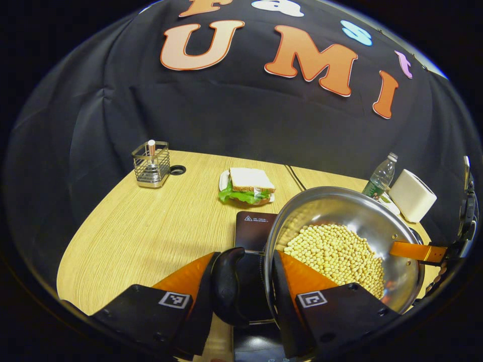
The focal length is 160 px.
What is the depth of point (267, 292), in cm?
8.2
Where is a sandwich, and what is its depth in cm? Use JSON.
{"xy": [249, 187], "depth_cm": 39.0}
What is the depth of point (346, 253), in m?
0.183
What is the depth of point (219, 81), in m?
0.456
